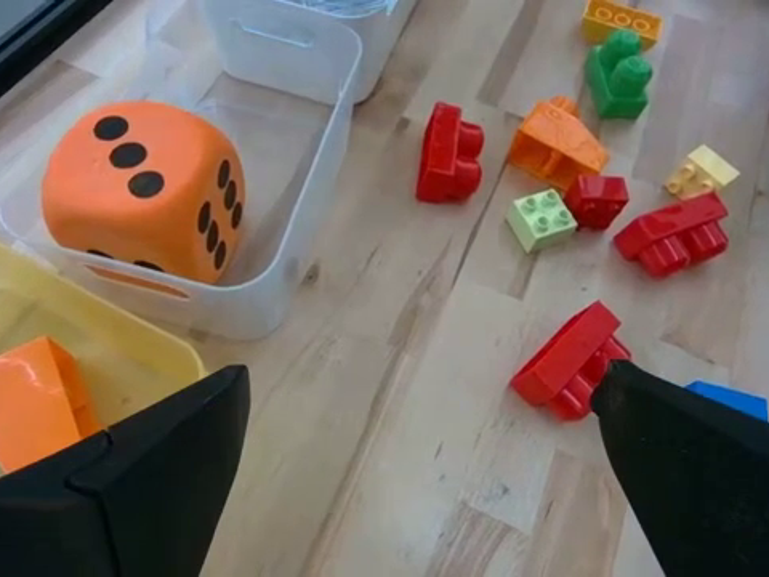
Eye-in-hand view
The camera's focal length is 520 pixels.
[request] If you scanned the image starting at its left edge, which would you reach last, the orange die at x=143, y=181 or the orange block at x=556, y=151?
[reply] The orange block
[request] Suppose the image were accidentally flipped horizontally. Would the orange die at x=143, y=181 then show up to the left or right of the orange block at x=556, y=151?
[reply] Right
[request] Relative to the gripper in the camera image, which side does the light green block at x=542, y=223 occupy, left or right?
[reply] Right
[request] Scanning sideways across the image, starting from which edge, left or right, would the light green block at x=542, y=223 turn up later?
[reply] Left
